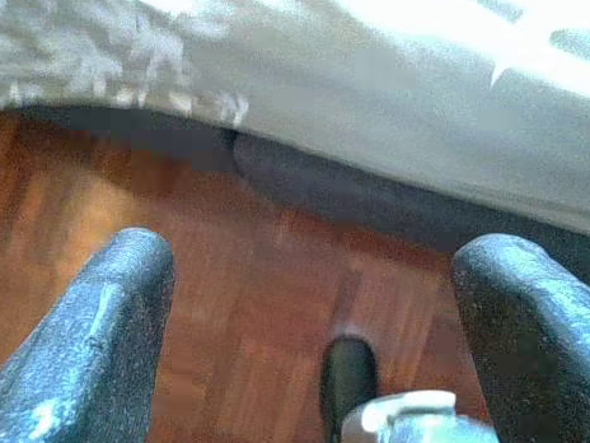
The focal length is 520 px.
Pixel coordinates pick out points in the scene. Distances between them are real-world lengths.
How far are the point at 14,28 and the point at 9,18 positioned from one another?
1.0cm

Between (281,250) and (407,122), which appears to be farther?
(281,250)

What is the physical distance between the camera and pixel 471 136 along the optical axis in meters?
0.320

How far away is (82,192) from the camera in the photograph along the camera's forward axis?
0.706 metres

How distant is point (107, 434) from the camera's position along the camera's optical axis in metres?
0.062

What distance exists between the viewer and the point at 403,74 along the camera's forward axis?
11.53 inches

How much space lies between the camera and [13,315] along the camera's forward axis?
68.1 cm

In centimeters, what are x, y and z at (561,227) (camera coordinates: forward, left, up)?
(40.3, -20.6, -0.5)

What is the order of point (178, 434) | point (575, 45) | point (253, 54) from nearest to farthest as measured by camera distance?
point (575, 45), point (253, 54), point (178, 434)

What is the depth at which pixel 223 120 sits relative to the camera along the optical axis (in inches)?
15.98

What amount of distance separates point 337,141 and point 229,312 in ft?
1.217

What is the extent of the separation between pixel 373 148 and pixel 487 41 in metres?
0.122

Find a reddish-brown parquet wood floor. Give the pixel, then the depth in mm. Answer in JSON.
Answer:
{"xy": [56, 257], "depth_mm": 693}

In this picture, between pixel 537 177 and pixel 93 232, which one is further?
pixel 93 232

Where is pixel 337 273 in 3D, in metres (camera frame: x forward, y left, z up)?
(0.689, -0.055, -0.070)

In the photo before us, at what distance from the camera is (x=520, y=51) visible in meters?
0.266

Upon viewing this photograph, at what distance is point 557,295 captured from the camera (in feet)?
0.244

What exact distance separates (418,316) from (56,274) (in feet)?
1.622
